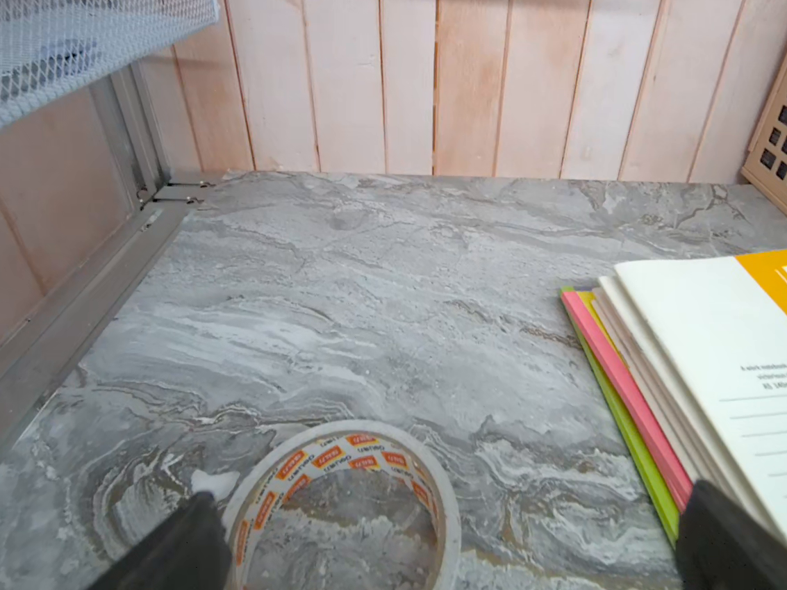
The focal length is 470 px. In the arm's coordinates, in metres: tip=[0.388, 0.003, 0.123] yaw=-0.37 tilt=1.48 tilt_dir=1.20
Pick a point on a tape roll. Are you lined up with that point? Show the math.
Tape roll: pixel (361, 452)
Spot straight below the gripper: below the image
Offset right in the image ≈ -0.038 m
Offset up in the image ≈ 0.080 m
Image right, in the arm's axes = (cos(yaw), sin(yaw)) = (cos(-0.37), sin(-0.37)) = (0.932, -0.362)
Image up, in the arm's axes = (-sin(yaw), cos(yaw)) = (0.362, 0.932)
Move = offset right × image right + offset up × image up = -0.038 × (0.932, -0.362) + 0.080 × (0.362, 0.932) = (-0.006, 0.088) m
Target = tip + move = (0.388, 0.003) + (-0.006, 0.088) = (0.382, 0.091) m
Length of the move = √((-0.006)² + 0.088²) = 0.088 m
Lined up (within 0.02 m)? 0.088 ≥ 0.02, so no
